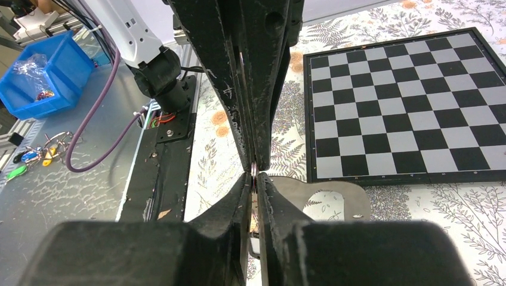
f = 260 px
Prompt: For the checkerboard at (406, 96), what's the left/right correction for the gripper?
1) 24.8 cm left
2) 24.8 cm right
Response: 2

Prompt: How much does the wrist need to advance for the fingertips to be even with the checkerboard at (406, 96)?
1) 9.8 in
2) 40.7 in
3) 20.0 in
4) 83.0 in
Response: 1

